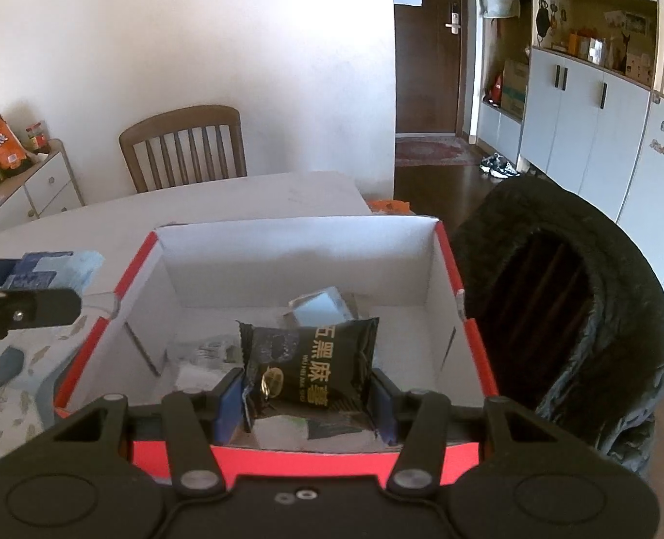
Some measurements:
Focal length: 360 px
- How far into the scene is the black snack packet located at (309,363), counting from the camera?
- The black snack packet located at (309,363) sits about 12.8 centimeters away.
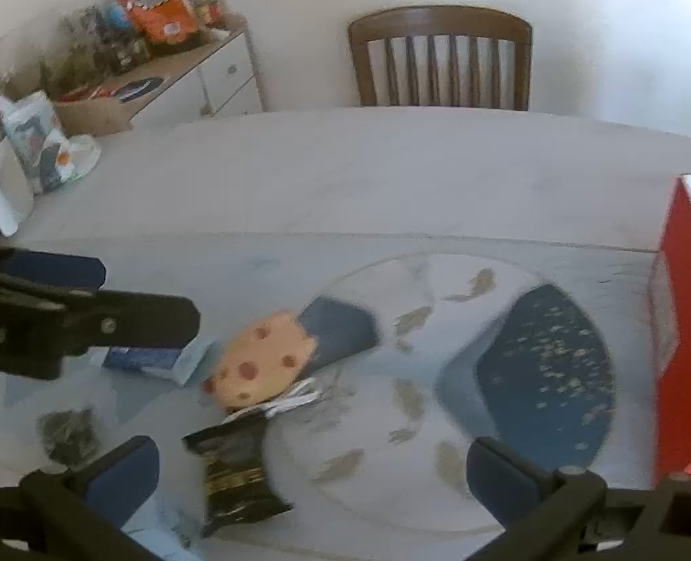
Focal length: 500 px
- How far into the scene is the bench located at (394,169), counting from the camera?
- The bench located at (394,169) sits about 55.7 centimeters away.
